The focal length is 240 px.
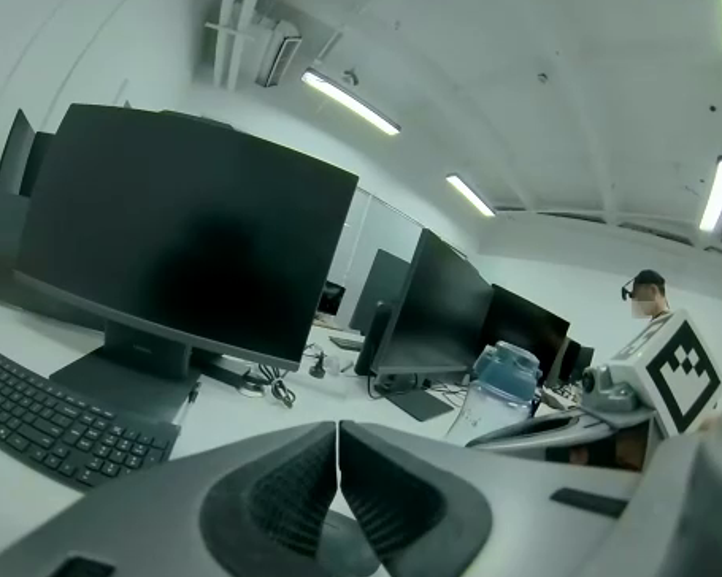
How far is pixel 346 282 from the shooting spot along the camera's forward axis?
3.343 meters

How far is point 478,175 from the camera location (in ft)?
12.605

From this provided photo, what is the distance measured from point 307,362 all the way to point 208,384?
0.339 meters

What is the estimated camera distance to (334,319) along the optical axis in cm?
295.7

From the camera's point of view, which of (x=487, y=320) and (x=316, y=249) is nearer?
(x=316, y=249)

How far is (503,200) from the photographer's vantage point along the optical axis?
13.984 ft

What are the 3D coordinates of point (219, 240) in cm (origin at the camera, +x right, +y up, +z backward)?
(-19.3, 7.0, -29.6)

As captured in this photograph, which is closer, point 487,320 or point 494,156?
point 487,320

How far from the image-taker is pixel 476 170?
374.5cm

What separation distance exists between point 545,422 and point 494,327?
911mm

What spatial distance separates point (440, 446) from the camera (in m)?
0.077

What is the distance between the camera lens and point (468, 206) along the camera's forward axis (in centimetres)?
443.3

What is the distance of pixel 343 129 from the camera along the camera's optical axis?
291.1cm

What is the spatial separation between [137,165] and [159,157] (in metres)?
0.037

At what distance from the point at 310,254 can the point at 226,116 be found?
3.003 meters

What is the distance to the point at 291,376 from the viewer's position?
56.3 centimetres

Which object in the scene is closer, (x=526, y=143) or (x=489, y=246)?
(x=526, y=143)

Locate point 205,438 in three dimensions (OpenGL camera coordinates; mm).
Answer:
(-213, -209, -254)

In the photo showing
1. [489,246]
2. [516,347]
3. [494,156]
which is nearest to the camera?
[516,347]

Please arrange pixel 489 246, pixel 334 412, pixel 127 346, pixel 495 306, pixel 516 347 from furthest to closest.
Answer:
pixel 489 246, pixel 495 306, pixel 334 412, pixel 127 346, pixel 516 347

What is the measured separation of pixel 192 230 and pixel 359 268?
3.147 meters

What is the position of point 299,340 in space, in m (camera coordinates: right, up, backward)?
(-0.091, -0.077, -0.342)

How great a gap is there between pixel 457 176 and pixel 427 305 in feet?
10.463
